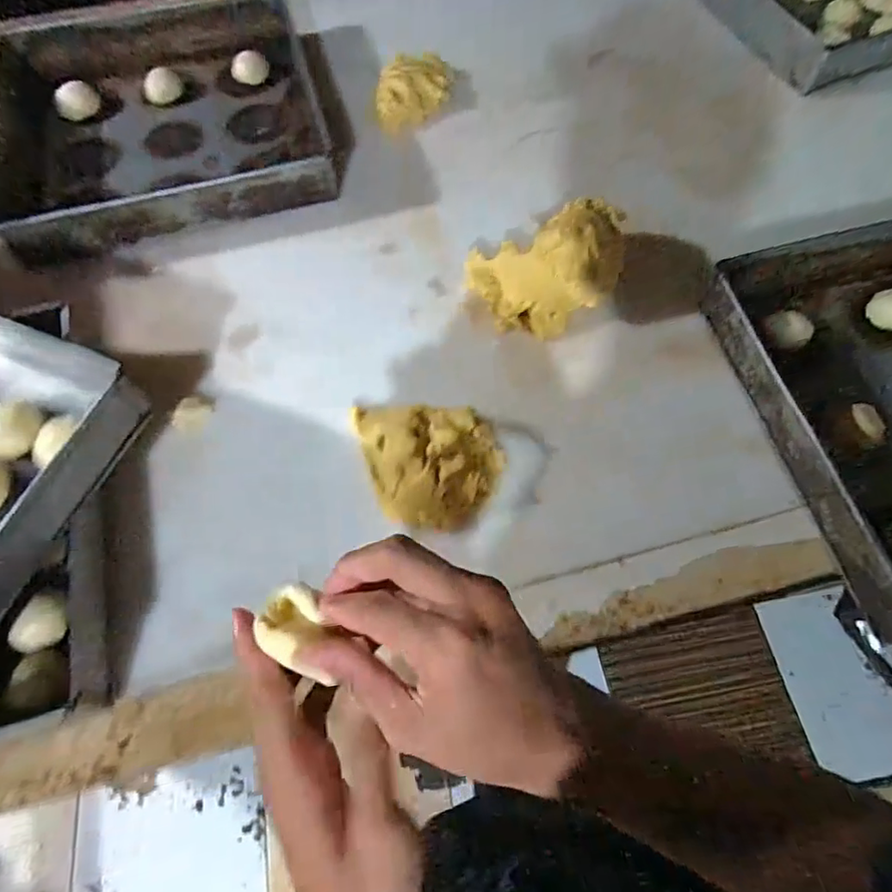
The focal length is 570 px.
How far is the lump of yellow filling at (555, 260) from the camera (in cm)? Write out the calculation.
Edges: (471, 292), (625, 215)
Physical size: about 19.7 cm
Apparent size = sqrt((625 - 471)^2 + (292 - 215)^2) = 172 px
Depth = focal length * physical size / apparent size = 570 * 19.7 / 172 = 65.3 cm
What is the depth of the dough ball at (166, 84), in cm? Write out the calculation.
Edges: (142, 87), (185, 87)
Physical size: about 6.4 cm
Apparent size = 185 - 142 = 43 px
Depth = focal length * physical size / apparent size = 570 * 6.4 / 43 = 84.8 cm
